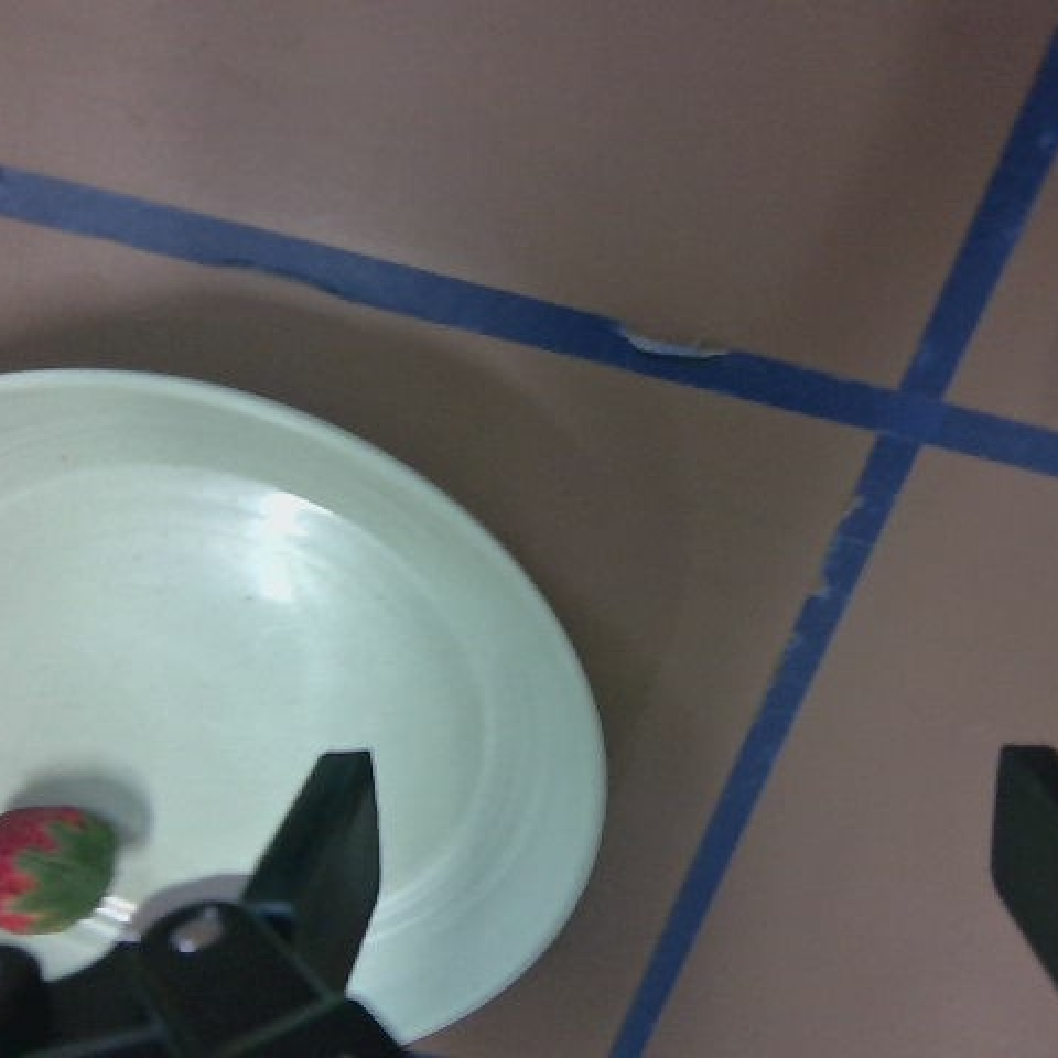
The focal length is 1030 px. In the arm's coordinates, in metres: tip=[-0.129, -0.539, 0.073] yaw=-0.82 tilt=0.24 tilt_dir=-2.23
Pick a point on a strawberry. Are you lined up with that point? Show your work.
Strawberry: at (45, 865)
Going straight down, the gripper lands at: (652, 552)
Error right in the picture ~ -0.147 m
Error up in the picture ~ -0.071 m
Picture right, in the arm's axes = (cos(yaw), sin(yaw)) = (cos(-0.82), sin(-0.82)) = (0.682, -0.731)
Picture up, in the arm's axes = (-sin(yaw), cos(yaw)) = (0.731, 0.682)
Move = error right * picture right + error up * picture up = -0.147 * (0.682, -0.731) + (-0.071) * (0.731, 0.682) = (-0.152, 0.059) m
Goal = tip + move = (-0.129, -0.539) + (-0.152, 0.059) = (-0.281, -0.480) m
Length of the move = sqrt((-0.152)**2 + 0.059**2) = 0.163 m
Lined up (within 0.02 m)? 0.163 >= 0.02, so no
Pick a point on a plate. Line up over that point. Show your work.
Plate: at (166, 589)
Going straight down, the gripper lands at: (652, 552)
Error right in the picture ~ -0.107 m
Error up in the picture ~ -0.004 m
Picture right, in the arm's axes = (cos(yaw), sin(yaw)) = (cos(-0.82), sin(-0.82)) = (0.682, -0.731)
Picture up, in the arm's axes = (-sin(yaw), cos(yaw)) = (0.731, 0.682)
Move = error right * picture right + error up * picture up = -0.107 * (0.682, -0.731) + (-0.004) * (0.731, 0.682) = (-0.076, 0.075) m
Goal = tip + move = (-0.129, -0.539) + (-0.076, 0.075) = (-0.205, -0.464) m
Length of the move = sqrt((-0.076)**2 + 0.075**2) = 0.107 m
Already lined up (within 0.02 m)? 0.107 >= 0.02, so no
